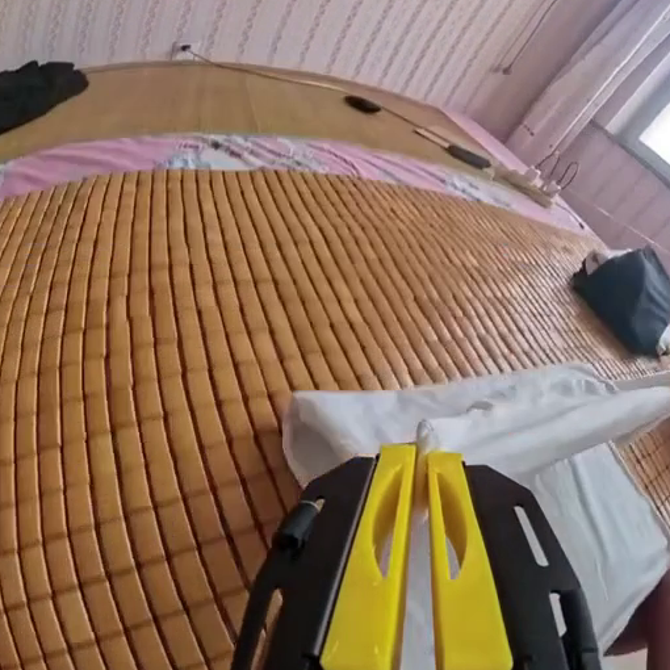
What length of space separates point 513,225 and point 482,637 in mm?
1029

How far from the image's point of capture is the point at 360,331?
1.520 ft

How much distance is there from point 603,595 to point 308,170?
87.3cm

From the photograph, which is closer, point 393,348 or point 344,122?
point 393,348

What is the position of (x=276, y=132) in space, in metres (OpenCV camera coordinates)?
(-0.162, -0.500, 0.878)

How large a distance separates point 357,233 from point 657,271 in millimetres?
769

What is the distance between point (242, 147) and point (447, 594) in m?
0.876

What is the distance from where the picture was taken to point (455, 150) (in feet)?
3.897

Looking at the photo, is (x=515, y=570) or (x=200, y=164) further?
(x=200, y=164)

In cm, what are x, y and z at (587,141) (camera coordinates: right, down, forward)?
(130.4, -121.6, 169.6)

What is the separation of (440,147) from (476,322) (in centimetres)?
91.3

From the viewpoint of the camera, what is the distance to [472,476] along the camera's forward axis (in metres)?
0.094

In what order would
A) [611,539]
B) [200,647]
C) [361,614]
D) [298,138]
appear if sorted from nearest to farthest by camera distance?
[361,614]
[200,647]
[611,539]
[298,138]

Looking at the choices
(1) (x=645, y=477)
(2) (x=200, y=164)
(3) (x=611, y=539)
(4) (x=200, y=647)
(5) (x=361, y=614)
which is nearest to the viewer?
(5) (x=361, y=614)

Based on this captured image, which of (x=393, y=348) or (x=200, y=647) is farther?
(x=393, y=348)

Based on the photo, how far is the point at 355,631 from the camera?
5.4 cm

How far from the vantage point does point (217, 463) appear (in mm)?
302

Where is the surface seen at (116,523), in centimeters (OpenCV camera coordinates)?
(-18.1, 13.0, 24.6)

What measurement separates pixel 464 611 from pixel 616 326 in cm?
89.9

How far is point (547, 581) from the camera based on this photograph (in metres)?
0.056

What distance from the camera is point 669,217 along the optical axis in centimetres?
134.8

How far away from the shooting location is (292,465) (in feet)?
1.009

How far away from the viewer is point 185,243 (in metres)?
0.500
